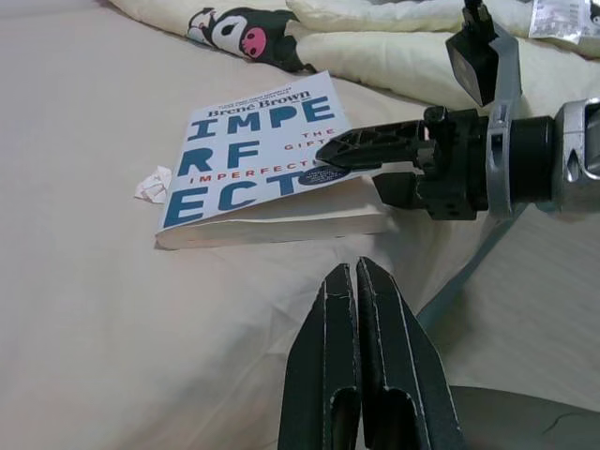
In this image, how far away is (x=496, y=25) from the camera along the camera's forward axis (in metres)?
0.235

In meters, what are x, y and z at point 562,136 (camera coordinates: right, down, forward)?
(0.125, -0.042, 0.185)

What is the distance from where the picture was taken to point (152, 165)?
0.998ft

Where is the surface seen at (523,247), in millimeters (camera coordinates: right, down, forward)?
(557, 63, 972)

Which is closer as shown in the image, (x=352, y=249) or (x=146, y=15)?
(x=352, y=249)

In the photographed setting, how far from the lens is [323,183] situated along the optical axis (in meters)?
0.244

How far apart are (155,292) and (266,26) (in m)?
0.458

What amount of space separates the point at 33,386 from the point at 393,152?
212 millimetres

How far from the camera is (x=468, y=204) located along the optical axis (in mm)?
210

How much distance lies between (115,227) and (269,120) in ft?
0.519

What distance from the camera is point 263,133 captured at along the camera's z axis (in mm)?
318

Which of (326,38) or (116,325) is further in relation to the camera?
(326,38)

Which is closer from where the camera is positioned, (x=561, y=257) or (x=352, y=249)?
(x=352, y=249)

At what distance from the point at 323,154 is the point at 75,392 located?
190 mm

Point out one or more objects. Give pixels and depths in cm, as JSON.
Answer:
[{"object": "book", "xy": [254, 149], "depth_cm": 29.8}]

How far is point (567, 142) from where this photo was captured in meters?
0.182

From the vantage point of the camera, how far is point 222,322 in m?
0.198

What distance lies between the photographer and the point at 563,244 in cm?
97.9
